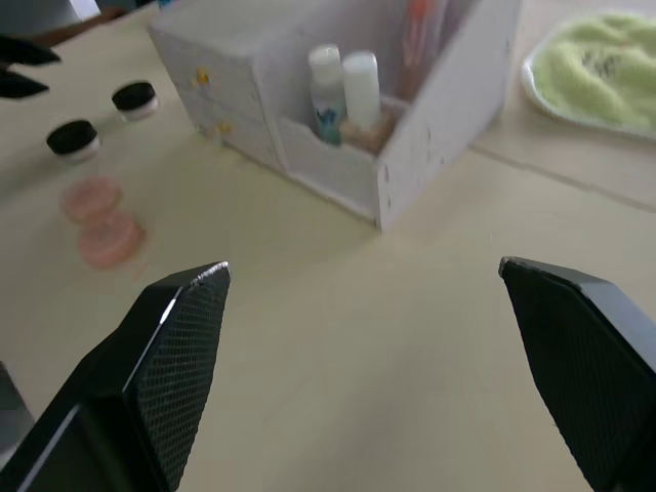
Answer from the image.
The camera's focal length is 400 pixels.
Q: Tell me if the round compact at pixel (135, 99) would slide into a 10 cm opening without touching the sides. Write 1 for yes and 0 for no.
A: 1
Q: Along the viewing direction, how far away is the round compact at pixel (135, 99) (cm)? Roughly is fine.
A: 50 cm.
